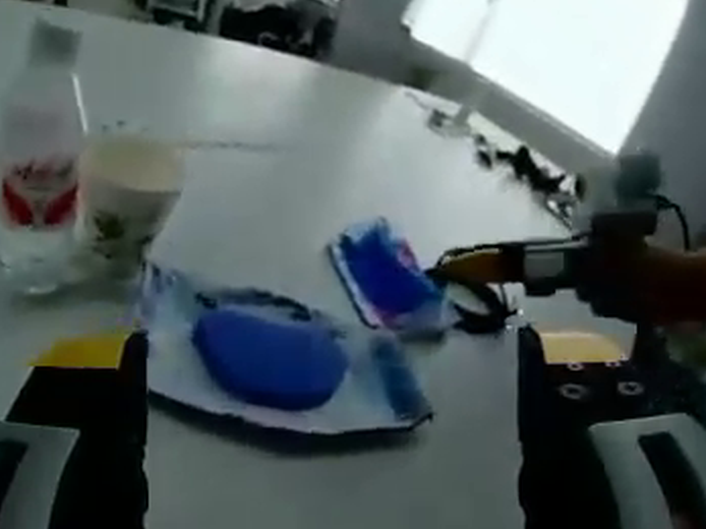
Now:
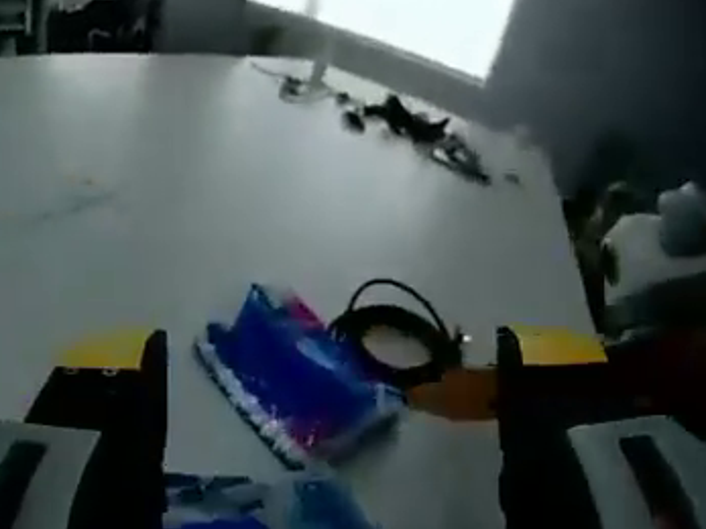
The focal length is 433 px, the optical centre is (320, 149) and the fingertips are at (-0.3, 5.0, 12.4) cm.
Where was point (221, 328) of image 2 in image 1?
[350, 240]
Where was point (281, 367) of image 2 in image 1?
[384, 270]
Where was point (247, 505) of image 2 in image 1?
[335, 333]
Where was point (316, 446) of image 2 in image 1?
[389, 321]
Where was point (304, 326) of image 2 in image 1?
[406, 257]
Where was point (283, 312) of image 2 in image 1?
[395, 244]
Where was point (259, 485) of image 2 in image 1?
[347, 325]
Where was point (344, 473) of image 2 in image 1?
[403, 343]
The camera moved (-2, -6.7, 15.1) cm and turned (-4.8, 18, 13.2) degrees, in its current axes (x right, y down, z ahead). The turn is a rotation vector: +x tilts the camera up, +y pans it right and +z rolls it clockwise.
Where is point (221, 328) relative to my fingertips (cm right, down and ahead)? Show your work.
Same point in image 1: (350, 240)
Lens distortion: too large to triangulate
Depth: about 29.4 cm
Right of the camera: about -7.3 cm
Down from the camera: about 13.2 cm
From the fingertips = (right, down, depth) - fingertips = (-7.3, 13.2, 29.4) - (-0.3, 5.0, 12.4) = (-7.0, 8.2, 17.0) cm
Between the fingers? no
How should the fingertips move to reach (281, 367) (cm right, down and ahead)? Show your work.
Same point in image 1: (384, 270)
Lens distortion: too large to triangulate
Depth: about 26.5 cm
Right of the camera: about -2.6 cm
Down from the camera: about 14.7 cm
From the fingertips = (right, down, depth) - fingertips = (-2.6, 14.7, 26.5) - (-0.3, 5.0, 12.4) = (-2.3, 9.7, 14.1) cm
Between the fingers? no
